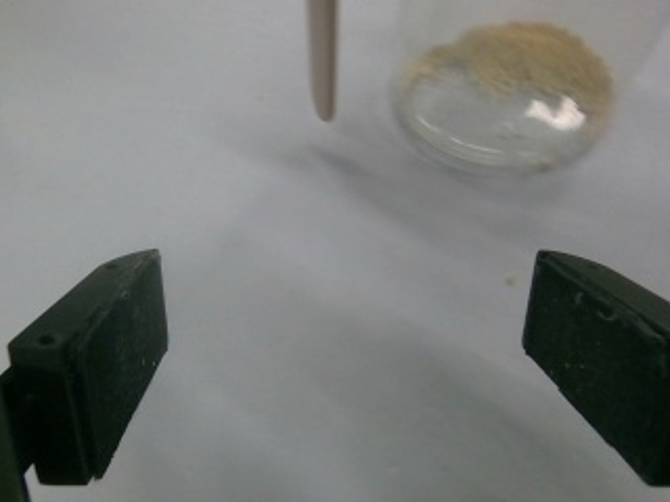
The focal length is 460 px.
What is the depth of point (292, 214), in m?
0.158
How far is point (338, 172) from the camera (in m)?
0.165
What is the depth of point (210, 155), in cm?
17.7
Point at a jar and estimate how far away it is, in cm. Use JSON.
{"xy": [518, 67], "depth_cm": 18.2}
